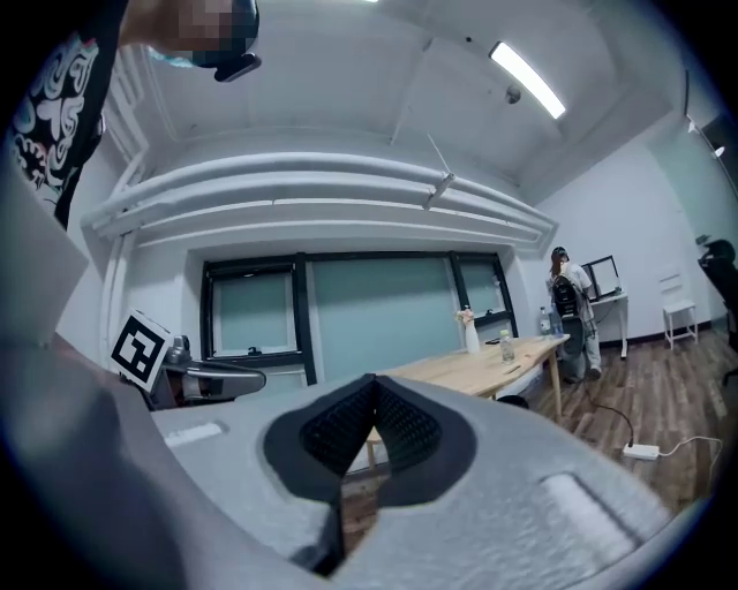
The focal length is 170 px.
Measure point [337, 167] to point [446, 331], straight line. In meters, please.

2.045 meters

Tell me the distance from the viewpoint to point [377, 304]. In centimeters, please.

188.2 centimeters

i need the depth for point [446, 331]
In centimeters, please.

203.7 centimeters

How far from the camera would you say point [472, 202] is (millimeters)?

1659 millimeters

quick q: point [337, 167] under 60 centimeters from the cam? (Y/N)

N

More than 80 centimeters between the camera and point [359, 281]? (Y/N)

Y

